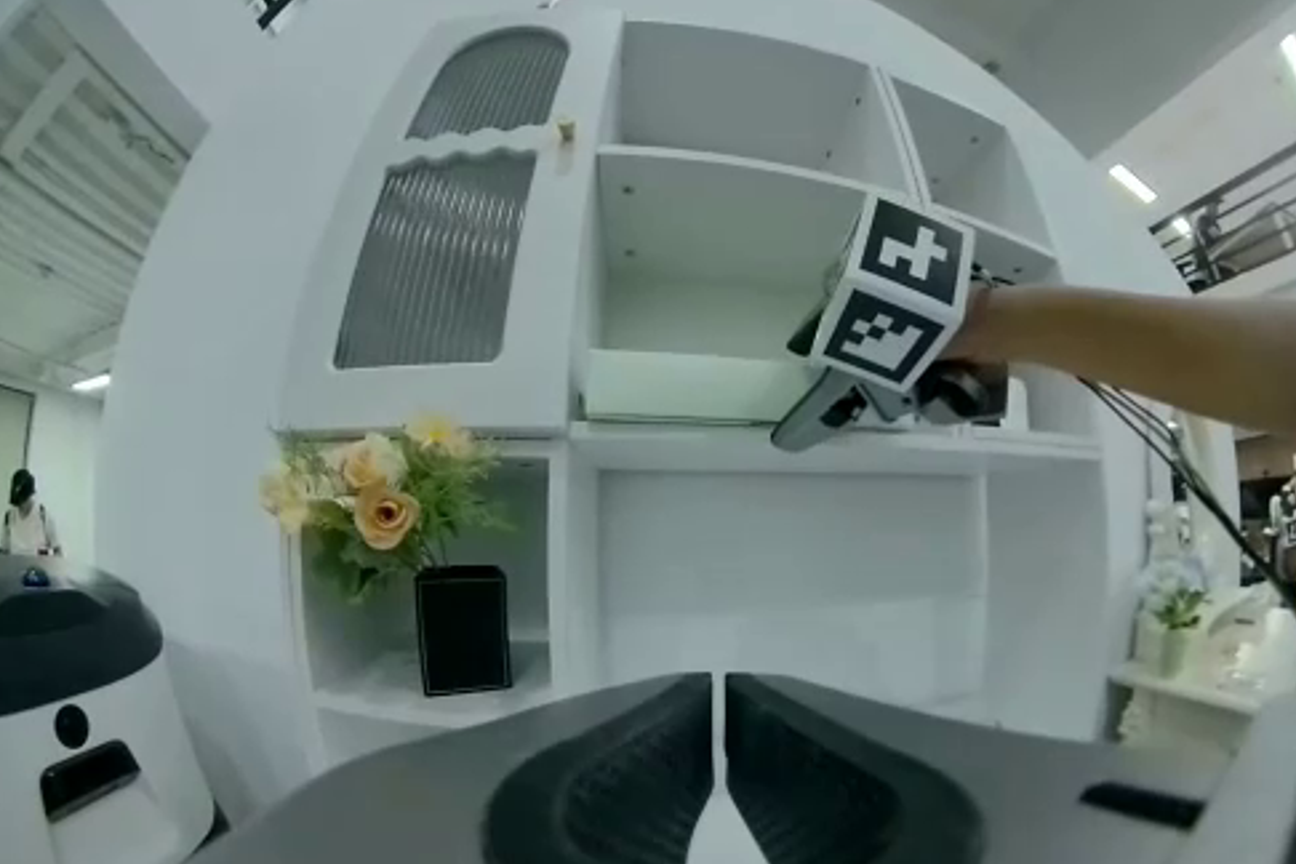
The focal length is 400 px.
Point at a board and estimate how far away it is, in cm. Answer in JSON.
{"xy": [668, 385], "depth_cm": 33.6}
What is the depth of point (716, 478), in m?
0.600
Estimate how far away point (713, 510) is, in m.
0.595
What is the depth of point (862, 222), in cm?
18.1
